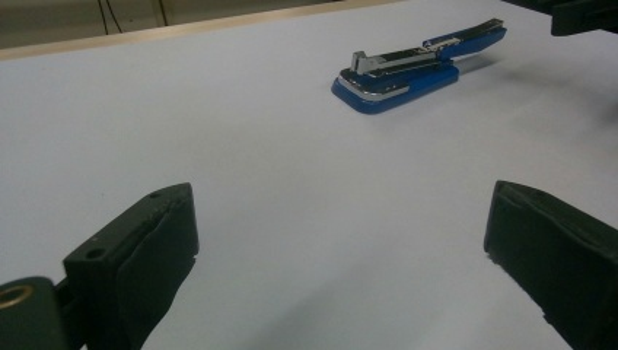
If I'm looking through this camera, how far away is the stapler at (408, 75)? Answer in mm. 294 mm.
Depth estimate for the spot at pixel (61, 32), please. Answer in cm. 110.8 cm.
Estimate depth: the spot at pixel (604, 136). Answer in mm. 267 mm.
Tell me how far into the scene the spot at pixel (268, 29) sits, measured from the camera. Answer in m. 0.399 m.
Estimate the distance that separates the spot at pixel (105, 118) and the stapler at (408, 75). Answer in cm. 26.2 cm.
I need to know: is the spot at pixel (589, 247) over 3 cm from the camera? Yes.
